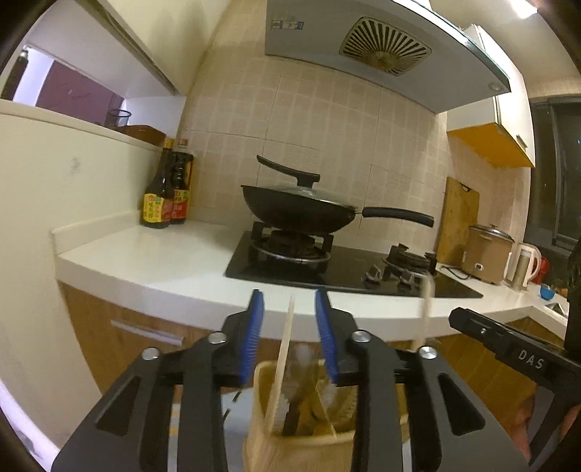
[request] Depth to the spot at <220, 359>, please. In cm, please.
[reply] 7.1cm
[request] Please determine how far apart the spot at <220, 359> and the spot at <216, 230> are. In cm, please.
[reply] 70.6cm
[request] The spot at <122, 117> from the spot at <421, 111>, distance, in cm?
[reply] 129.6cm
[request] Distance of the spot at <122, 117> from the lens, in cm?
[reply] 50.0cm
